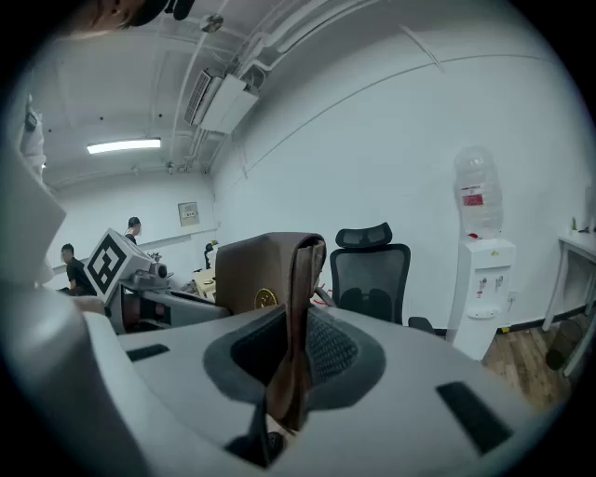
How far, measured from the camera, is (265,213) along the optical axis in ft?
6.232

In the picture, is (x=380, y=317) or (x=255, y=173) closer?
(x=380, y=317)

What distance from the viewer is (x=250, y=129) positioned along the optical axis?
183.7 centimetres

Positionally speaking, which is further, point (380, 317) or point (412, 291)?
point (412, 291)

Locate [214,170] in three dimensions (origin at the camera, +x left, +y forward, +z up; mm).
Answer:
(2040, 2933, 1615)

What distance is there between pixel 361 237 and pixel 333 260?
0.867 ft

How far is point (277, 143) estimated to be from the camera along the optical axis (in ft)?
4.985

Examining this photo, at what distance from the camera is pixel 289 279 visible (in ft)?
0.336

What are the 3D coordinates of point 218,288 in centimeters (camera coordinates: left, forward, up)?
(10.1, 15.7, -6.4)

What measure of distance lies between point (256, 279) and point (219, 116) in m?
2.405

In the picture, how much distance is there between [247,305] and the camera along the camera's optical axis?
0.132 metres

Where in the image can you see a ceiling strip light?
(124,145)

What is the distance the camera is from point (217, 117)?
56.85 inches

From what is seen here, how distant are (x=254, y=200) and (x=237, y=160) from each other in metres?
0.930

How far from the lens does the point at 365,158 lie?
0.967 m

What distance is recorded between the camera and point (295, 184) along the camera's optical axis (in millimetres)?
1469

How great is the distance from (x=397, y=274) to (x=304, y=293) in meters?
0.837

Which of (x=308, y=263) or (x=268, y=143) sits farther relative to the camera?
(x=268, y=143)
